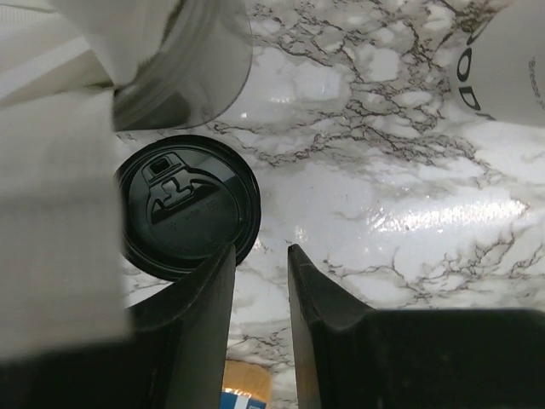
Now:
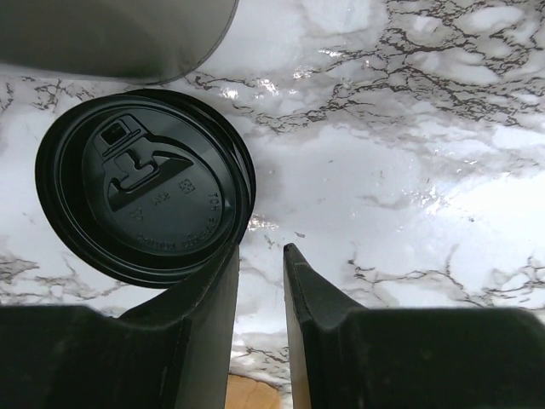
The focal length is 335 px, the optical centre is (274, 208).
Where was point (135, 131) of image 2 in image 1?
[177, 164]
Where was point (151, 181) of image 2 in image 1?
[187, 201]
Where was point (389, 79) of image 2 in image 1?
[352, 132]
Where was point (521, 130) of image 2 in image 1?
[435, 168]
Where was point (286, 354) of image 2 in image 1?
[275, 340]
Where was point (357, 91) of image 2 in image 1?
[330, 139]
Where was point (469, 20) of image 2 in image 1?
[401, 97]
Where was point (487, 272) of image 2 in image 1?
[419, 265]
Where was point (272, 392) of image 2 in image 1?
[263, 372]
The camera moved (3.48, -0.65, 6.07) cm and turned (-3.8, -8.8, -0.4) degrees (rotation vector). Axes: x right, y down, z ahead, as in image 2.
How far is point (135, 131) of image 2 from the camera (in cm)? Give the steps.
Match in image 1: (177, 164)
Lens distortion: small
With the camera's turn undone = (177, 164) rotated by (3.8, 8.8, 0.4) degrees = (230, 142)
Shift in x = 230 - 135 = 95 px
Pixels from centre = 230 - 274 = -44 px
Depth = (focal length · move right - pixels from centre · move ahead) / shift = (335 · 3.48 - (-44) · 6.07) / 95 = (1165.8 - (-267.08)) / 95 = 1432.88 / 95 = 15.1 cm
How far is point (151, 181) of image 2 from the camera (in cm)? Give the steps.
Match in image 1: (187, 201)
Lens distortion: small
With the camera's turn undone = (187, 201) rotated by (3.8, 8.8, 0.4) degrees = (240, 179)
Shift in x = 240 - 151 = 89 px
Pixels from centre = 240 - 274 = -34 px
Depth = (focal length · move right - pixels from centre · move ahead) / shift = (335 · 3.48 - (-34) · 6.07) / 89 = (1165.8 - (-206.38)) / 89 = 1372.18 / 89 = 15.4 cm
